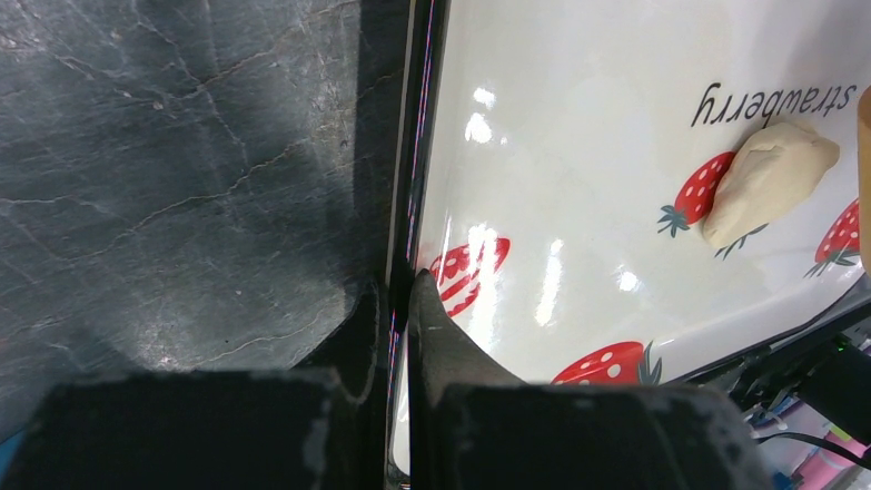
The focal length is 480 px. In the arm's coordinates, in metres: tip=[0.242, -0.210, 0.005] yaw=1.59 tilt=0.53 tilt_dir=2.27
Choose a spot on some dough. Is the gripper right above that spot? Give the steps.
Dough: pixel (783, 160)
Going straight down, the gripper lands at: (395, 276)
Gap right in the image ≈ 0.165 m
Gap up in the image ≈ 0.016 m
Image right, in the arm's axes = (cos(yaw), sin(yaw)) = (cos(1.59), sin(1.59)) = (-0.019, 1.000)
Image up, in the arm's axes = (-sin(yaw), cos(yaw)) = (-1.000, -0.019)
Move = gap right * image right + gap up * image up = 0.165 * (-0.019, 1.000) + 0.016 * (-1.000, -0.019) = (-0.019, 0.165) m
Target = tip + move = (0.242, -0.210) + (-0.019, 0.165) = (0.223, -0.045) m
Length of the move = sqrt((-0.019)^2 + 0.165^2) = 0.166 m
Lined up (within 0.02 m)? 0.166 >= 0.02, so no
